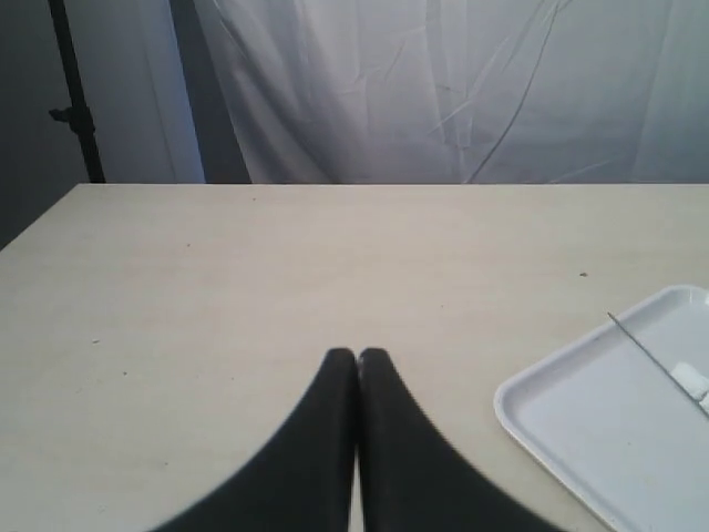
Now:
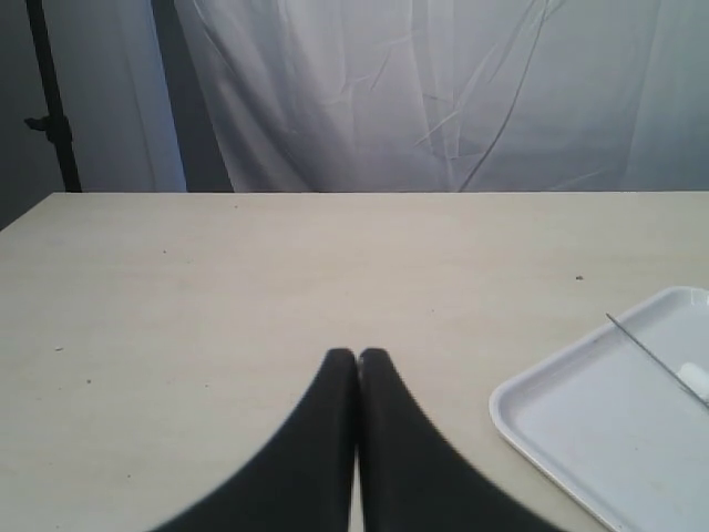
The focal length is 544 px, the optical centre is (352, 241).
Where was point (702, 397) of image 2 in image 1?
[694, 396]
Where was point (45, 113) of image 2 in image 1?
[69, 104]
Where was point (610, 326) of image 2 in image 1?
[611, 324]
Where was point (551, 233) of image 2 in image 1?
[558, 228]
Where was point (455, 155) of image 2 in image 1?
[467, 145]
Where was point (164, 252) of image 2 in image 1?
[187, 245]
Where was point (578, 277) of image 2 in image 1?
[582, 274]
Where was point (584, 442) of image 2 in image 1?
[580, 438]
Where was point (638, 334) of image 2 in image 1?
[637, 332]
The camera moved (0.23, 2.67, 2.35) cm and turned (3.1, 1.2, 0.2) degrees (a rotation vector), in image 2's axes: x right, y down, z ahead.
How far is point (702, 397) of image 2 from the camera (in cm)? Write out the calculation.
Match in image 1: (694, 396)
Lens distortion: small
Without the rotation = (694, 396) rotated by (-3.1, -1.2, -0.2) degrees = (684, 425)
Disparity in y = 425 - 397 = 28 px
Pixels from centre = 425 - 241 = 184 px
Depth = (focal length × move down - pixels from centre × move ahead) / disparity = (544 × 2.67 - 184 × 2.35) / 28 = (1452.48 - 432.4) / 28 = 1020.08 / 28 = 36.4 cm
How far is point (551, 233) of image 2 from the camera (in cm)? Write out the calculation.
Match in image 1: (558, 228)
Lens distortion: small
Without the rotation = (558, 228) rotated by (-3.1, -1.2, -0.2) degrees = (545, 257)
Disparity in y = 257 - 233 = 24 px
Pixels from centre = 257 - 241 = 16 px
Depth = (focal length × move down - pixels from centre × move ahead) / disparity = (544 × 2.67 - 16 × 2.35) / 24 = (1452.48 - 37.6) / 24 = 1414.88 / 24 = 59.0 cm
